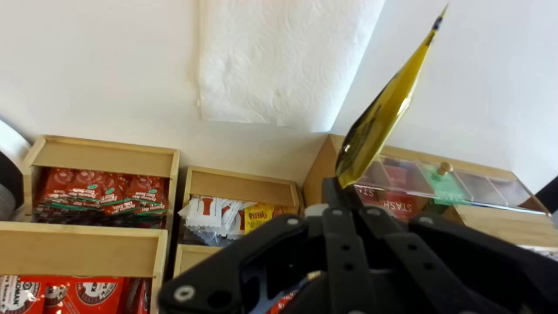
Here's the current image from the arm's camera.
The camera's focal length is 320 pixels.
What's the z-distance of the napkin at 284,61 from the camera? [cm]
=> About 35.6 cm
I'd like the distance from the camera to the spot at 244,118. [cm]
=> About 40.8 cm
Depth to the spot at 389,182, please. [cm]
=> About 42.3 cm
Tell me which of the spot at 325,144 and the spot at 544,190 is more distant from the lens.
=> The spot at 544,190
